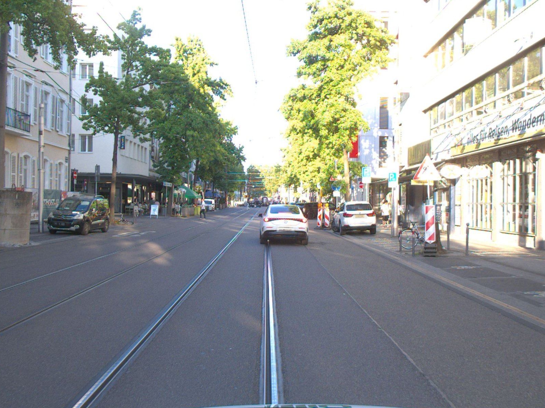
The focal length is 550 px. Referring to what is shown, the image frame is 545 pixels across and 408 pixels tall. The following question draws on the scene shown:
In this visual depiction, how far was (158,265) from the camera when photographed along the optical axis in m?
13.3

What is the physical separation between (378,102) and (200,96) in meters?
17.4

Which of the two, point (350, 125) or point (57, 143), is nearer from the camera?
point (350, 125)

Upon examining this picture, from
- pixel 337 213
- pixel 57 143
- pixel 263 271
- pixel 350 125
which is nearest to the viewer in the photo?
pixel 263 271

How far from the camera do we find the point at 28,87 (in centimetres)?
3263

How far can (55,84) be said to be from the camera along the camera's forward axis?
3609 centimetres

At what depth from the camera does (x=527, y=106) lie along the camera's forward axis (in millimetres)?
18813

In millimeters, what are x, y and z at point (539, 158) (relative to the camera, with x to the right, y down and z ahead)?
(9311, -1517, 19080)

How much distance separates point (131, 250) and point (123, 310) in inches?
388

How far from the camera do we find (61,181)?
38.0 m

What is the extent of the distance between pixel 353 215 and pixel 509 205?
8599 mm

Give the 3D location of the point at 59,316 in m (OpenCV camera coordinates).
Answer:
(-2.85, 1.44, 7.41)

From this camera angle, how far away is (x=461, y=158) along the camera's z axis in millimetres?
26767

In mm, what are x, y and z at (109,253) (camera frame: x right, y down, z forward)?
(-4836, 1400, 16351)

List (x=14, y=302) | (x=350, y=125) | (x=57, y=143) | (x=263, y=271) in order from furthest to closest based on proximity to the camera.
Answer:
(x=57, y=143)
(x=350, y=125)
(x=263, y=271)
(x=14, y=302)

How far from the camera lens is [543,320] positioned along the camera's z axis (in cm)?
780

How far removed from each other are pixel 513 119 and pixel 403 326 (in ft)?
50.0

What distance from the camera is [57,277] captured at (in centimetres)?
1105

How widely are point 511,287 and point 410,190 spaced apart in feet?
85.0

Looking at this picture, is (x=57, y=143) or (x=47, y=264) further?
(x=57, y=143)

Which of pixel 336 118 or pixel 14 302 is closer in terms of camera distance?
pixel 14 302

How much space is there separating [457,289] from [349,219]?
60.8ft

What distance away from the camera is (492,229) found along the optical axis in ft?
76.3
